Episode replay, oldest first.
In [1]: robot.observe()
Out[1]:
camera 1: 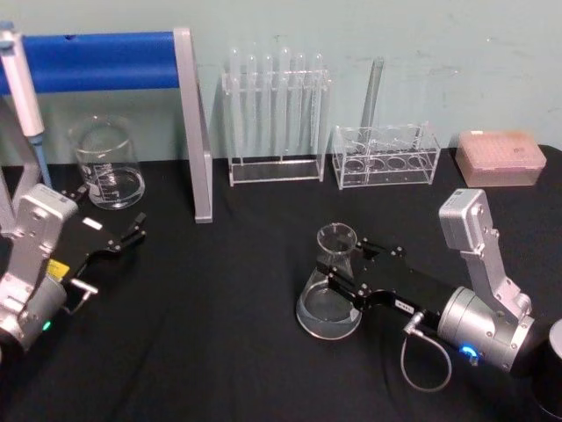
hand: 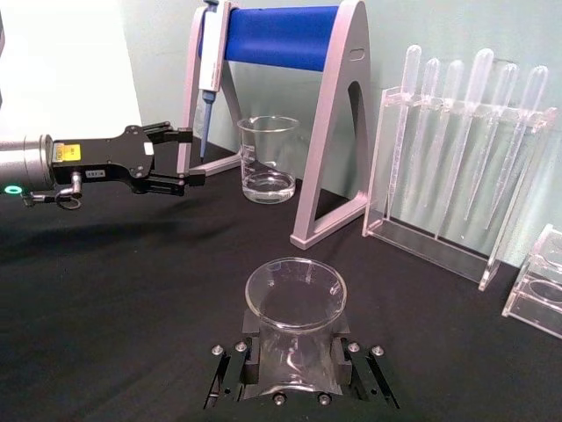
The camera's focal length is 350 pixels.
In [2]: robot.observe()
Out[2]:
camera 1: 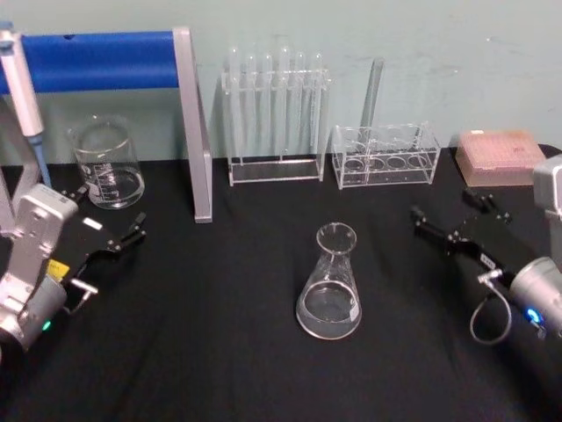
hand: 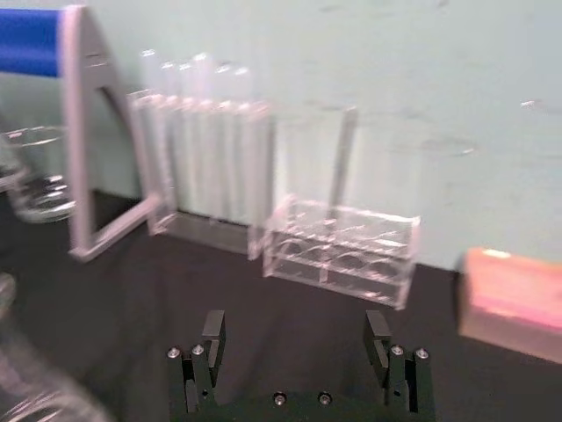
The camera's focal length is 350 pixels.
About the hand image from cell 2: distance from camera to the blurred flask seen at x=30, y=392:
21.4 cm.
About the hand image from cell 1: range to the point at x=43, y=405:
25.5 cm.
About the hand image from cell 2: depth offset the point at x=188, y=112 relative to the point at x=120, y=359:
15.2 cm.
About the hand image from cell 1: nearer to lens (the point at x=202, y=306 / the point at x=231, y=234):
The point at x=202, y=306.
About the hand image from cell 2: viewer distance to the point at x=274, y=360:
30.3 cm.
